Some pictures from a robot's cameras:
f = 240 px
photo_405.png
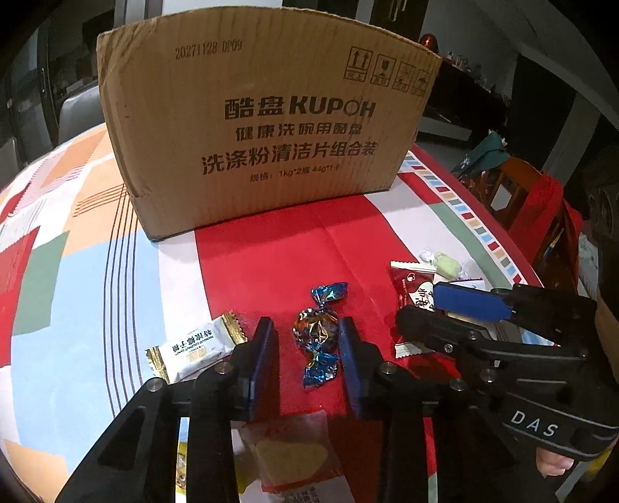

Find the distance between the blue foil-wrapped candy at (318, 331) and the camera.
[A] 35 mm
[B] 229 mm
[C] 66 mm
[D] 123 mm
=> D
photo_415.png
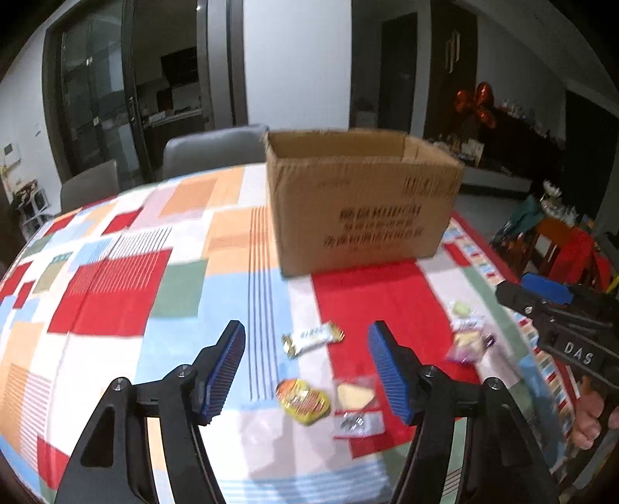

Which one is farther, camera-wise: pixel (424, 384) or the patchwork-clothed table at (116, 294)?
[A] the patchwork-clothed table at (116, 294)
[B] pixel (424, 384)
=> A
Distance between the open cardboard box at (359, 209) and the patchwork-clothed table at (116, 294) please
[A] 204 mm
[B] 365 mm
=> B
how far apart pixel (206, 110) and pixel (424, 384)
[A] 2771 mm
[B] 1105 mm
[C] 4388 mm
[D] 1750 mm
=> D
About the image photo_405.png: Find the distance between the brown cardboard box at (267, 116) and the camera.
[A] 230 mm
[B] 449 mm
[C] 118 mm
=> C
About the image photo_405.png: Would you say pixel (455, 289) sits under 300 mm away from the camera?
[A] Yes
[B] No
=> A
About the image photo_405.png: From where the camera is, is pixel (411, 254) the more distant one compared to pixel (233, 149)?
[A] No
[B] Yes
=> B
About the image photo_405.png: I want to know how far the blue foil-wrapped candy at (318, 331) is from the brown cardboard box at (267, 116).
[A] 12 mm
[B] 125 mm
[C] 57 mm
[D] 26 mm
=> B
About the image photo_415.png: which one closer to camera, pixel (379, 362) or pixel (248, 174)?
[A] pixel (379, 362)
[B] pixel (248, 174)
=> A
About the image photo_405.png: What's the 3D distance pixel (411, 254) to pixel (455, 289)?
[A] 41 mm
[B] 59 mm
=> B
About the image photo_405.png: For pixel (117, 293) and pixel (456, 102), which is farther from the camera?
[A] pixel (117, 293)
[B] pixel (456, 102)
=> B
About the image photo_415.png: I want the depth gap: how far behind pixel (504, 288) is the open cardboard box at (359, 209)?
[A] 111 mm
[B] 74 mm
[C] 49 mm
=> A
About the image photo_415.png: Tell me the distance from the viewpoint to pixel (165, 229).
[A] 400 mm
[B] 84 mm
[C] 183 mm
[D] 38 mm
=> A
